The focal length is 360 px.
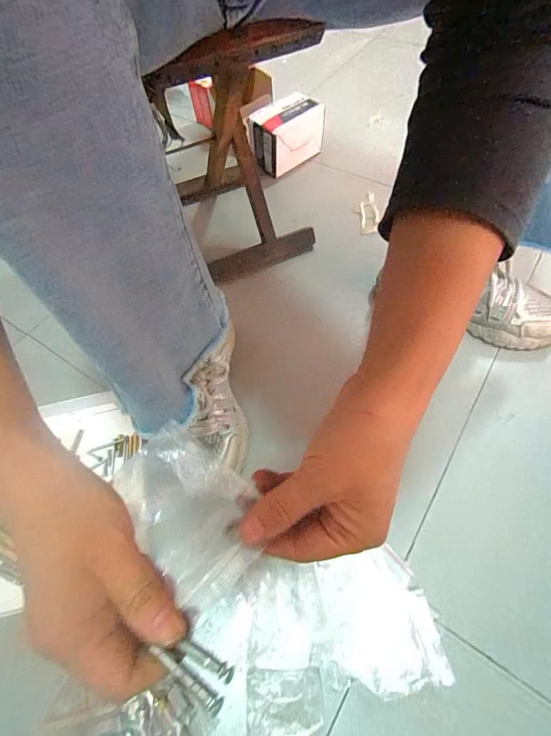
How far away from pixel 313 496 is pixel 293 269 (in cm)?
47.9

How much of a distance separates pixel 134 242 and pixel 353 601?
36.3cm

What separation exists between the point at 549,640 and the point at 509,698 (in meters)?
0.06

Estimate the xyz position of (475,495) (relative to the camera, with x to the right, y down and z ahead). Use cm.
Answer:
(22.5, 14.3, 40.8)

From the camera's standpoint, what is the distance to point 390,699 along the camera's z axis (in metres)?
0.32

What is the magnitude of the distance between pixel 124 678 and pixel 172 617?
26 millimetres

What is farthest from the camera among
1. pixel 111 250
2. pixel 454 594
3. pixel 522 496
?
pixel 522 496

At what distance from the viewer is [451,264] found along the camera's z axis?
0.588 feet

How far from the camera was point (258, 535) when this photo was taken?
182 millimetres

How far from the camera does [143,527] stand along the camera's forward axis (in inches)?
7.86

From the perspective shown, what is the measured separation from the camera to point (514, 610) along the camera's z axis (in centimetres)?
35.1

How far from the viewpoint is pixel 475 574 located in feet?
1.21

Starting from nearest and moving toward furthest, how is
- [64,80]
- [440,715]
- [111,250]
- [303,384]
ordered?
[64,80]
[111,250]
[440,715]
[303,384]

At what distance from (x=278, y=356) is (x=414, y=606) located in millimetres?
333

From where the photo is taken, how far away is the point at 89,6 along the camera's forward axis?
13.3 cm

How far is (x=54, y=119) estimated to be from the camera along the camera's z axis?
138 mm

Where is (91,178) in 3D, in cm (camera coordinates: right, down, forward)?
(-8.2, -8.4, 16.1)

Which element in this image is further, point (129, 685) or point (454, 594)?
point (454, 594)

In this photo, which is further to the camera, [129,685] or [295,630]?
[295,630]

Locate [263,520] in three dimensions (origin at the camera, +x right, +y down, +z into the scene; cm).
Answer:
(-0.6, 7.6, 18.0)

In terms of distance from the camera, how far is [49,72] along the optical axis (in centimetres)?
12.8

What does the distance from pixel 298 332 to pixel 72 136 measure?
0.42 meters
